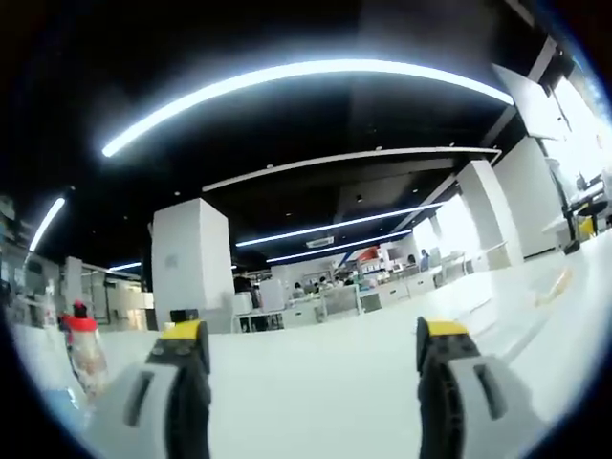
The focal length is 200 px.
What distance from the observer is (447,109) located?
2366mm

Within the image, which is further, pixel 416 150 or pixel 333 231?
pixel 333 231

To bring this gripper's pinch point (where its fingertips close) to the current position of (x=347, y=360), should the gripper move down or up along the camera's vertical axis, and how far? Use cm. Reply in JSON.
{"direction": "down", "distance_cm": 25.6}

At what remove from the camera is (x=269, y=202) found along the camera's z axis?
12.809 ft

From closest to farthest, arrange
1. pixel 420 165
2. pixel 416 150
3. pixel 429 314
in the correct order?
pixel 429 314, pixel 416 150, pixel 420 165

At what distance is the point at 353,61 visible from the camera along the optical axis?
1.273 meters

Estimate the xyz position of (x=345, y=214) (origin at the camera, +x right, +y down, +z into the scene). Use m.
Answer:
(0.907, -0.397, 5.131)

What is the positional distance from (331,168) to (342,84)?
1.600m

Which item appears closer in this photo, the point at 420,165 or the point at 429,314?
the point at 429,314

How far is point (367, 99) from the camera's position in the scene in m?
2.233

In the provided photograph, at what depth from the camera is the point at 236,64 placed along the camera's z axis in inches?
54.13

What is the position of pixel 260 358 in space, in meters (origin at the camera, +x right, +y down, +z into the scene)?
(-0.152, 0.391, 0.513)

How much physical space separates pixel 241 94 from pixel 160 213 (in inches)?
100.48

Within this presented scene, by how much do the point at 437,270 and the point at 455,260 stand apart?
325mm

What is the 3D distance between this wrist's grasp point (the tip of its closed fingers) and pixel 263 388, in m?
0.327

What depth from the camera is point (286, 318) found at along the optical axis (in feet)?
7.438

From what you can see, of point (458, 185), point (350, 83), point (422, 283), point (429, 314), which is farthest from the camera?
point (458, 185)

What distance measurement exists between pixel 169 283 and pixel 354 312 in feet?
8.868

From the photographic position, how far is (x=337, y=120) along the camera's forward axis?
254.0 centimetres

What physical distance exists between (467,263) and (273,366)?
3095 millimetres

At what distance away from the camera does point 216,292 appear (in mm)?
2753

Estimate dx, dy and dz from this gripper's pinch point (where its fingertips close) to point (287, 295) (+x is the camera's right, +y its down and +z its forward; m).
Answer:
(-0.307, 0.832, 2.469)

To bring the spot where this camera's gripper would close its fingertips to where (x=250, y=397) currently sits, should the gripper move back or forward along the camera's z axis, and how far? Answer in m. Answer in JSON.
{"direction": "forward", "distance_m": 0.135}

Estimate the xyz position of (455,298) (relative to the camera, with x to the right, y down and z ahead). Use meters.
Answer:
(0.580, 0.275, 0.617)

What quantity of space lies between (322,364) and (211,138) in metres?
2.778

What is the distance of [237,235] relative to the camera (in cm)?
486.4
